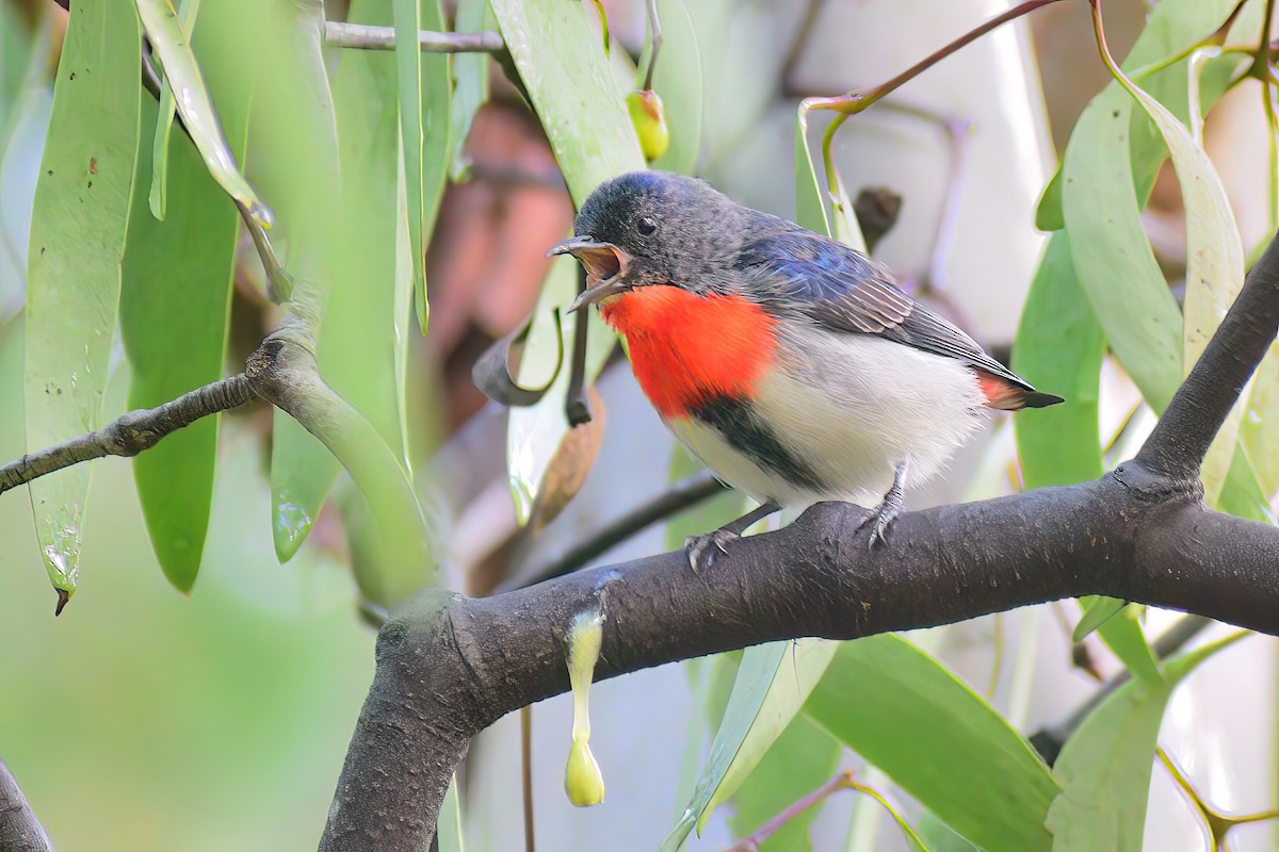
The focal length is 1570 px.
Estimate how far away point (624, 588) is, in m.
0.229
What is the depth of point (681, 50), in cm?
32.4
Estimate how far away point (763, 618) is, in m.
0.230
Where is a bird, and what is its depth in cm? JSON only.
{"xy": [781, 351], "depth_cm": 28.1}
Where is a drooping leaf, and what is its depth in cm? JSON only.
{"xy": [1201, 261], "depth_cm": 25.0}
